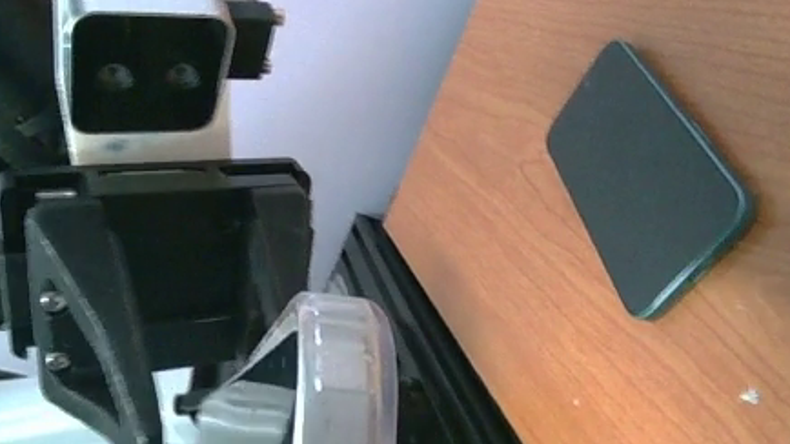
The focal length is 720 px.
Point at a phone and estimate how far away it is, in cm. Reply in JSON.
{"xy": [659, 202], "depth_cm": 30.5}
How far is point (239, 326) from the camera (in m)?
0.241
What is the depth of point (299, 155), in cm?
70.8
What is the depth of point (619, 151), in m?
0.339
